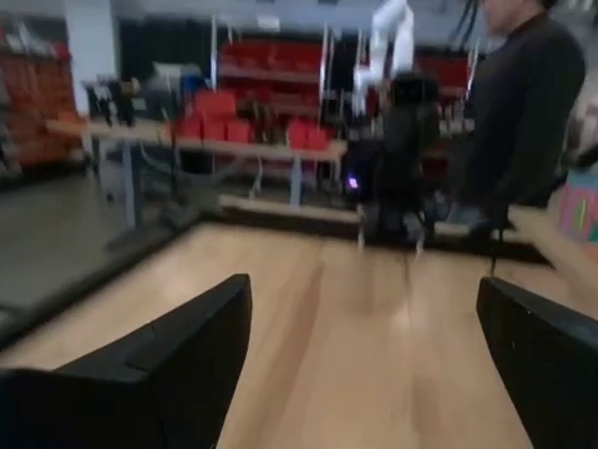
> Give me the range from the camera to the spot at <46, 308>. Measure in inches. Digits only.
18.5
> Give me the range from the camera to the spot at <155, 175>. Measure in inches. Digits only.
150.7
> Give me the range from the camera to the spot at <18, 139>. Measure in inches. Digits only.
167.1
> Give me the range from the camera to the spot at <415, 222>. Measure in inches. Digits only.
29.0
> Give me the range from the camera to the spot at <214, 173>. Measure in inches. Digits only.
157.3
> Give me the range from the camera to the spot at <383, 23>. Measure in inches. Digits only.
86.7
